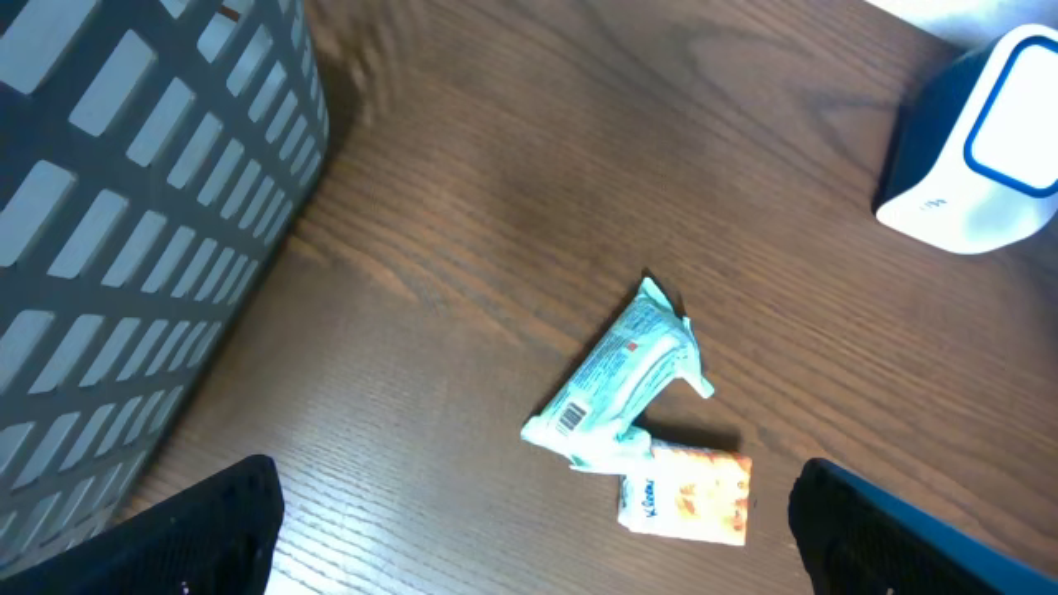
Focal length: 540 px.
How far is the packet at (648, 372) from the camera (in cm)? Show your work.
Actual size ≈ 11.6 cm
Endpoints: (571, 467), (690, 321)
Apparent size = √((690 − 571)² + (467 − 321)²) = 188 px
Depth = focal length × actual size / apparent size = 540 × 11.6 / 188 = 33.3 cm
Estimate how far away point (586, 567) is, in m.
0.34
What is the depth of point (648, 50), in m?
0.38
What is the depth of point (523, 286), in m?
0.35
